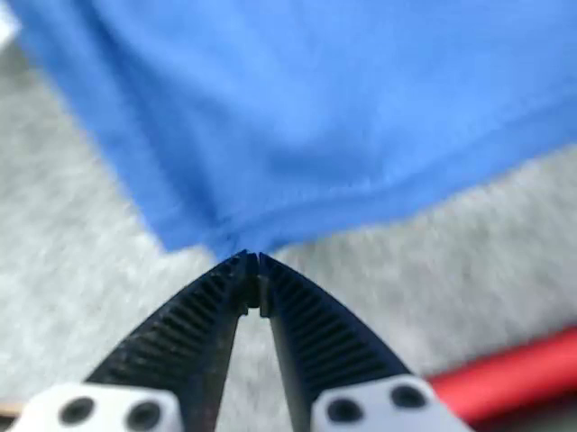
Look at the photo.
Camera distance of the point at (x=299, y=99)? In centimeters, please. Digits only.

10.9

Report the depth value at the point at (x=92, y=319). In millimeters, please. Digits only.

166

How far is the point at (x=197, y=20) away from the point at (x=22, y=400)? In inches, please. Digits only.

8.1

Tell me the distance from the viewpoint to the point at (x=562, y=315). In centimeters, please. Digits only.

14.6

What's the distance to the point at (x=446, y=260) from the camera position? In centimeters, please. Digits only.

13.8

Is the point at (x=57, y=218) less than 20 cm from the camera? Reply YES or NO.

YES

